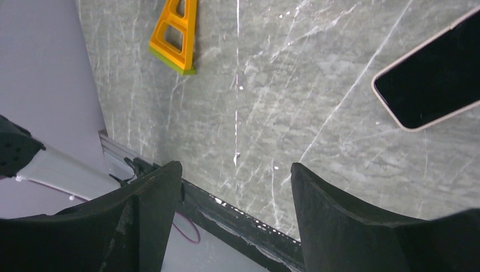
Which way should the end effector shift to line up with the orange-green triangular block at (191, 72), left or right? left
The orange-green triangular block at (191, 72) — how far ahead of the fingertips along the approach axis (m)? 0.279 metres
